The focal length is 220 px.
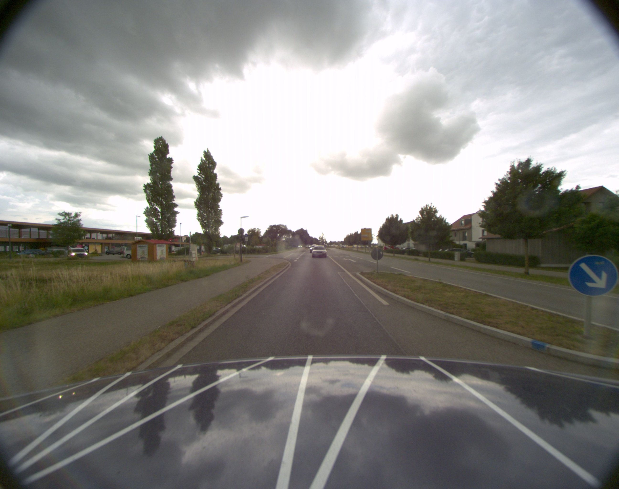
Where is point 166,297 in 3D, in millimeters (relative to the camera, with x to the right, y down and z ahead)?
(-4773, 1685, 7212)

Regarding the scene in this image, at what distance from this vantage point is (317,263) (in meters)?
19.7

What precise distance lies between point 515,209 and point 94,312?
19476mm

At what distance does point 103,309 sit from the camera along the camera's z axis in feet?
19.7

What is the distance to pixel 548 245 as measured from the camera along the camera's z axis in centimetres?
1919

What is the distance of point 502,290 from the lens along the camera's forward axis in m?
7.84

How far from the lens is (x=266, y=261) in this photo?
71.1 feet

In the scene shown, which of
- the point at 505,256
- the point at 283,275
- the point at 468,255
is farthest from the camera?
the point at 468,255

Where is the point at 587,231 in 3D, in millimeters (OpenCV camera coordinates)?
(21744, -1178, 17059)

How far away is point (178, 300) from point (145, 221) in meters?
30.4

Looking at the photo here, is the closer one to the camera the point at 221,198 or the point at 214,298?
the point at 214,298

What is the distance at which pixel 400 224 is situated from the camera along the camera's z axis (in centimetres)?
3635

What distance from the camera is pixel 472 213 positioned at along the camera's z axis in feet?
184

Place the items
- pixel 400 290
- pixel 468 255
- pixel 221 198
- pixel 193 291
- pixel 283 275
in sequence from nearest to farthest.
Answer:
pixel 400 290 < pixel 193 291 < pixel 283 275 < pixel 221 198 < pixel 468 255

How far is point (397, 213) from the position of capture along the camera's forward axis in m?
37.8

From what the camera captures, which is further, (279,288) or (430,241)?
(430,241)

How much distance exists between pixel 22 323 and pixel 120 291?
9.91ft

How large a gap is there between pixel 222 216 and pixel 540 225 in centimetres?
3326

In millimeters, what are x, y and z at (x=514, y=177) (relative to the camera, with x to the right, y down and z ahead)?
(12296, -4154, 13078)

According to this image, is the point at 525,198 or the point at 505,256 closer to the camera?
the point at 525,198

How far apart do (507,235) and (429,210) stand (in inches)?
508

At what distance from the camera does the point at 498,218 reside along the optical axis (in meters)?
13.4

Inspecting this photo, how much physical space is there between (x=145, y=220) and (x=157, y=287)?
91.9 feet
